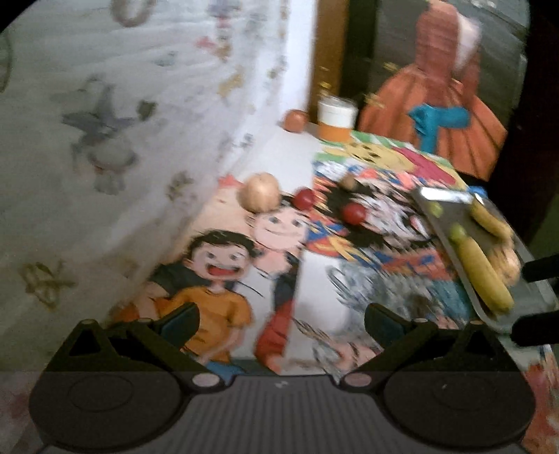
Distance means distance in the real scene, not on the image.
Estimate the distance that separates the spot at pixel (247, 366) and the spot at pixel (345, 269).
14.4 centimeters
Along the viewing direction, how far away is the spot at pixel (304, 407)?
4.7 centimeters
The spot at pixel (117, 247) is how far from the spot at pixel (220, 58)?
20.2 centimeters
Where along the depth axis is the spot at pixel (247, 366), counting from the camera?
18.4 centimeters
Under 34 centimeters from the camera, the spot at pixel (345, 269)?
yes
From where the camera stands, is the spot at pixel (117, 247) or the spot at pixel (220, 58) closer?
the spot at pixel (117, 247)
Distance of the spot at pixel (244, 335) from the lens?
20.5 centimeters
